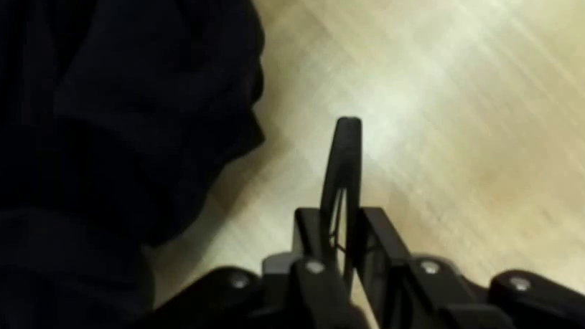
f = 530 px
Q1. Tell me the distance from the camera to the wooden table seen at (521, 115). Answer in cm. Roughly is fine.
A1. Around 27 centimetres

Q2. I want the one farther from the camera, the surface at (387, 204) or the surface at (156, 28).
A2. The surface at (387, 204)

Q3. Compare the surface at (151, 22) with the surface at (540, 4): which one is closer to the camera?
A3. The surface at (151, 22)

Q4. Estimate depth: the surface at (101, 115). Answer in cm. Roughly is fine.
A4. Around 17 centimetres

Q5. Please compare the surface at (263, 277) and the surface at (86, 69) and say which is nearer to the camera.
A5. The surface at (263, 277)

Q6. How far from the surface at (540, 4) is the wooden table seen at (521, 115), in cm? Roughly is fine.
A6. Around 6 centimetres

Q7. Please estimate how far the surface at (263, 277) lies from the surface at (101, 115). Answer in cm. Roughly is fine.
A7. Around 8 centimetres

